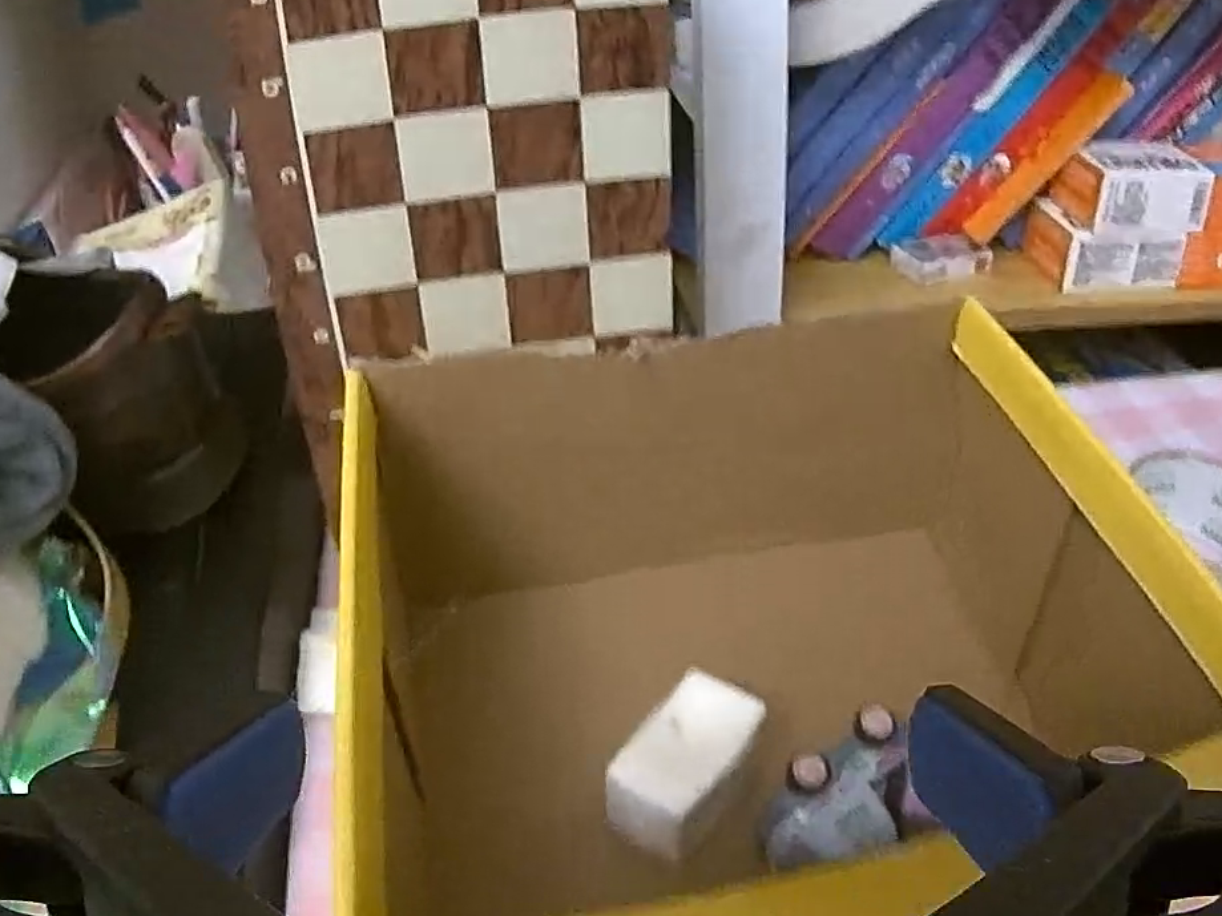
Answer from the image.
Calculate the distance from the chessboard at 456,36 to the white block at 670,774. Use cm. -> Between the chessboard at 456,36 and the white block at 670,774, the distance is 23.8 cm.
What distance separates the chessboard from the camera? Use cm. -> The camera depth at the chessboard is 29.1 cm.
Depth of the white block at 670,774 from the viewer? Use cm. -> The distance between the lens and the white block at 670,774 is 29.0 cm.
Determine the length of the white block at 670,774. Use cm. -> Measured end to end, the white block at 670,774 is approximately 6.0 cm.
